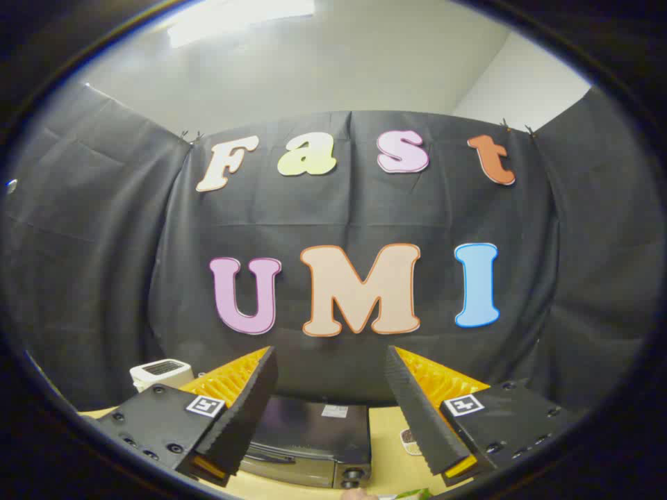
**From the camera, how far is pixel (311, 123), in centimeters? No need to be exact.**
85 centimeters

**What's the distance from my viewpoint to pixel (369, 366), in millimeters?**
611 millimeters

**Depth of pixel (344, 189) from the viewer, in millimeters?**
750 millimeters

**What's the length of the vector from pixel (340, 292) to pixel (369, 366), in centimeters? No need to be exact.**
29 centimeters

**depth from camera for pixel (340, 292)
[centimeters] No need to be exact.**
67 centimeters

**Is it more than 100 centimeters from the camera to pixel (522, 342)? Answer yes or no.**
No

